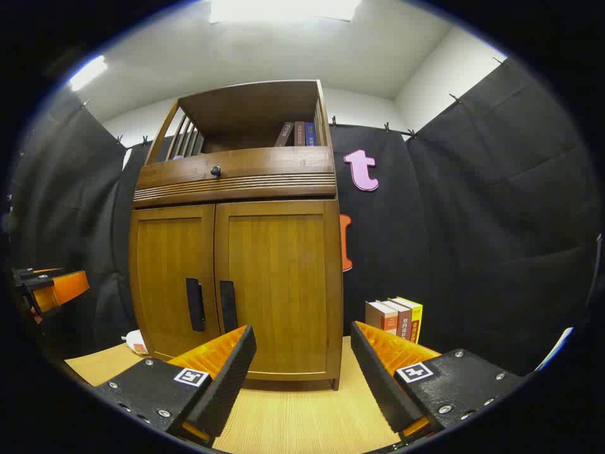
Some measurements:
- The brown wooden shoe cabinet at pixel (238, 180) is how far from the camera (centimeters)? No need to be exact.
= 48
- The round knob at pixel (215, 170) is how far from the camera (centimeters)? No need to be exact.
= 47
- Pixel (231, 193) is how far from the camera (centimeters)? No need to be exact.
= 48
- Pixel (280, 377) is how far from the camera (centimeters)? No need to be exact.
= 40
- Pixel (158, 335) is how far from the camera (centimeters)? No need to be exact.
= 40
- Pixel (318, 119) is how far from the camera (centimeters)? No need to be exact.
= 67
